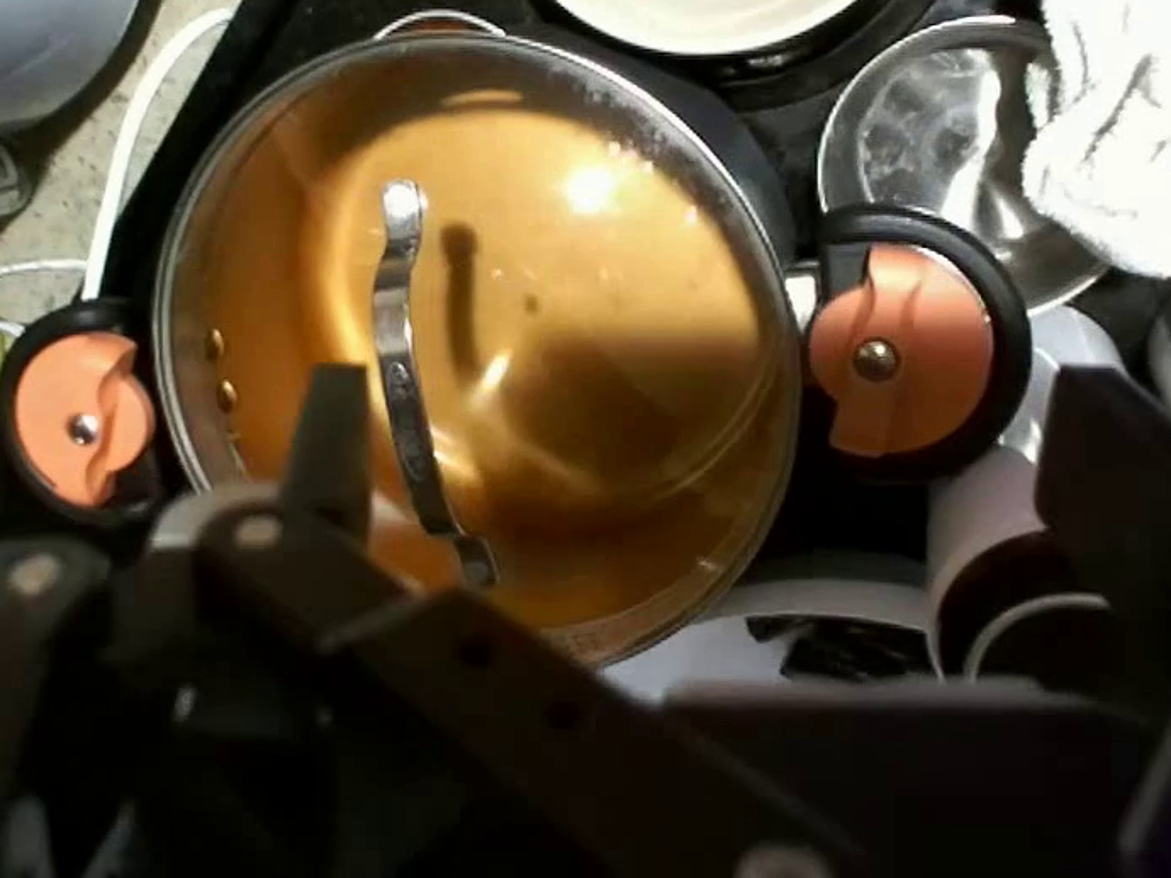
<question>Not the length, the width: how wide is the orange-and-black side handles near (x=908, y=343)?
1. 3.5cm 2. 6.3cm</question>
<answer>2</answer>
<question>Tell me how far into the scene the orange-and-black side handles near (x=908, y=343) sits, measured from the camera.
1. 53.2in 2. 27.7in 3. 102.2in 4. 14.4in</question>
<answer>4</answer>
